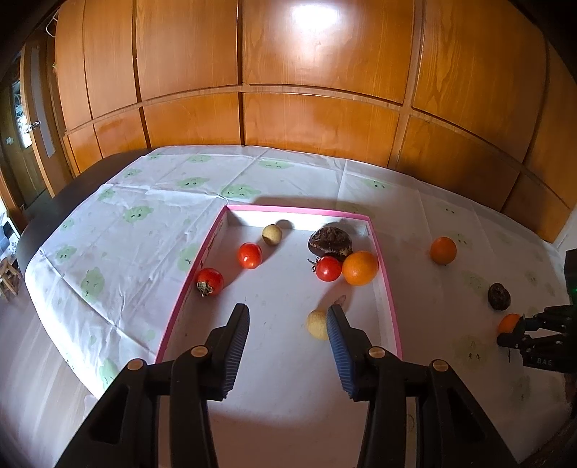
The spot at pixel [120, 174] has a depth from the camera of 44.0 cm.
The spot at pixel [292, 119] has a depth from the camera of 45.1 cm.
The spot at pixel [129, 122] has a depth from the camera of 53.3 cm.
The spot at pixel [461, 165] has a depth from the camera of 38.4 cm.
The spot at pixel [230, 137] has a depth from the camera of 52.3 cm.
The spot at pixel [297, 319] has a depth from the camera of 19.7 cm.
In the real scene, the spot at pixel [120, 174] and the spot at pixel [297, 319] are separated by 57.8 cm, point to point.
